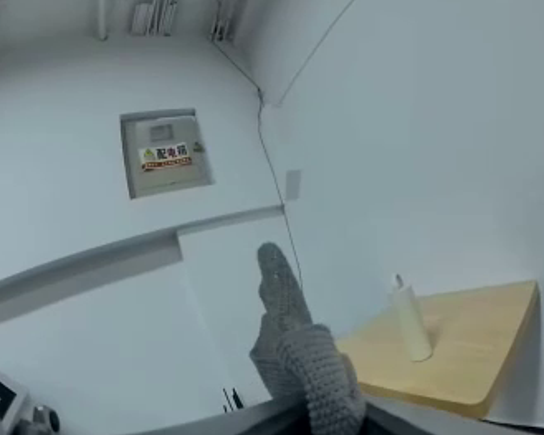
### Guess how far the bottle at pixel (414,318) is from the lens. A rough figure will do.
44 centimetres.

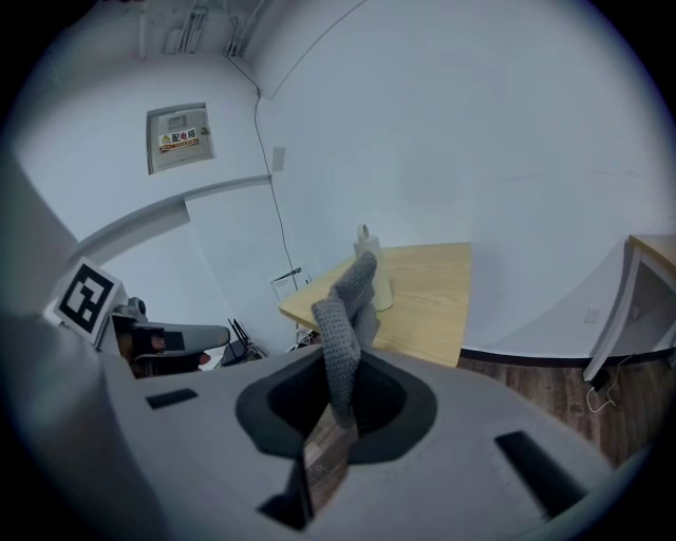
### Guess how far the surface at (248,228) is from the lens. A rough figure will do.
106 centimetres.

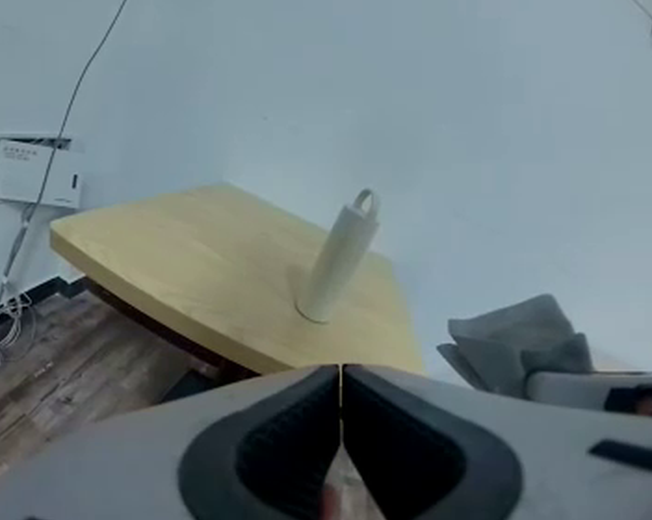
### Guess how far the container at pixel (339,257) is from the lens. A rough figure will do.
38 centimetres.

